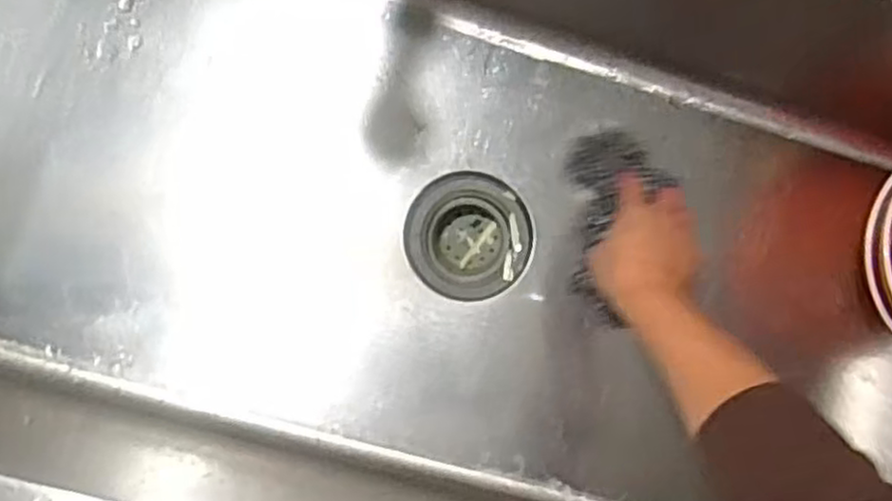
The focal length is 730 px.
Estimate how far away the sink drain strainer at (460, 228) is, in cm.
67.2
